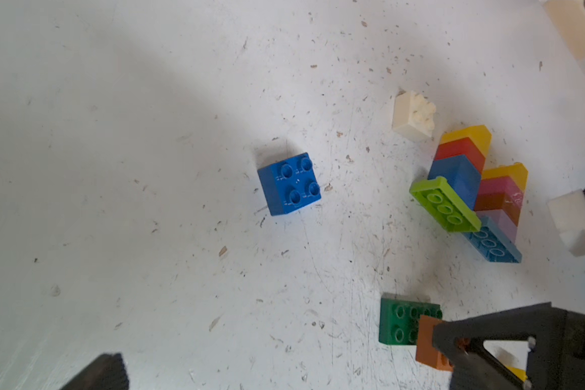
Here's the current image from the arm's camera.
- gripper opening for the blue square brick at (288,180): 4cm
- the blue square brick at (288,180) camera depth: 22cm
